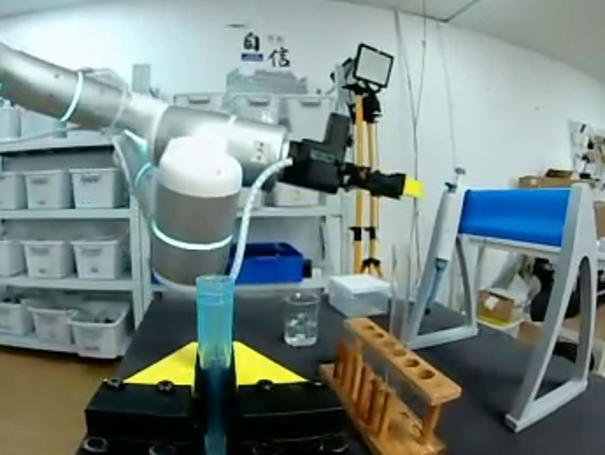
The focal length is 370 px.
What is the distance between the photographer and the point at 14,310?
1747mm

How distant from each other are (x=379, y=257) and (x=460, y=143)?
1260 millimetres

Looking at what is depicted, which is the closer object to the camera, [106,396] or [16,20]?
[106,396]

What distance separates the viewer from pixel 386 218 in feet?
9.314

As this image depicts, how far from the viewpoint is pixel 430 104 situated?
2.922m

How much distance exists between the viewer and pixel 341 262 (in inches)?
88.64

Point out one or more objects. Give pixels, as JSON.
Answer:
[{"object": "rack", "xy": [395, 401]}, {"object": "glass beaker", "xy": [302, 315]}]

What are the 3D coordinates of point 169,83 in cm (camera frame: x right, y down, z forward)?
(-91.7, -103.3, 237.2)

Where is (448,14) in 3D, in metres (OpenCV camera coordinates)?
(1.449, -1.870, 2.816)

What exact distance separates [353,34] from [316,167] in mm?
2682

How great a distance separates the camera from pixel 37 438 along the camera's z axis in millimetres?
1086

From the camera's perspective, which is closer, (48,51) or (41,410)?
(41,410)

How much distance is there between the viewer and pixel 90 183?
6.047 ft

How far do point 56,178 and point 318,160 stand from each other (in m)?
1.951

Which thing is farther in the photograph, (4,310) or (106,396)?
(4,310)

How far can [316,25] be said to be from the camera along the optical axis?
2.620m

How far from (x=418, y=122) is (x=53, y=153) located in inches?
110.06

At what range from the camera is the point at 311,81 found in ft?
8.625
